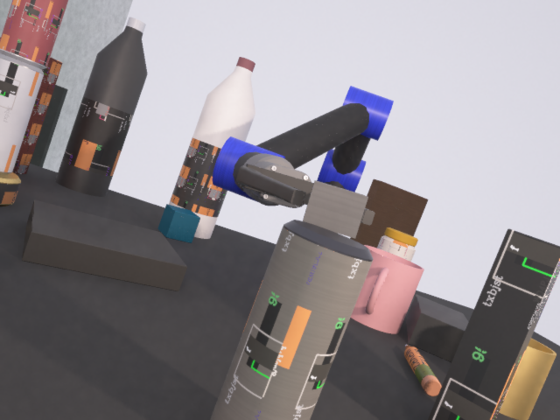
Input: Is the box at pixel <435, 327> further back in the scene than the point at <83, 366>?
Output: Yes
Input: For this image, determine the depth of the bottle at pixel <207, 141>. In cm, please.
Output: The depth is 77.7 cm.
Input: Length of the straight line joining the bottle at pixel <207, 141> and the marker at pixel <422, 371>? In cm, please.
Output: Close to 48.3 cm.
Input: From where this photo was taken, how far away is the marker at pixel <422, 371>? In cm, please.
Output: The marker at pixel <422, 371> sits about 48.8 cm away.
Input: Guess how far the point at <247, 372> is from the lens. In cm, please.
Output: Estimated at 25.0 cm.
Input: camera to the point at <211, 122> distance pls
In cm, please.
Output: Close to 77.6 cm.
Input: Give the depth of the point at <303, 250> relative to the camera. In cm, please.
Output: I'd estimate 24.1 cm.
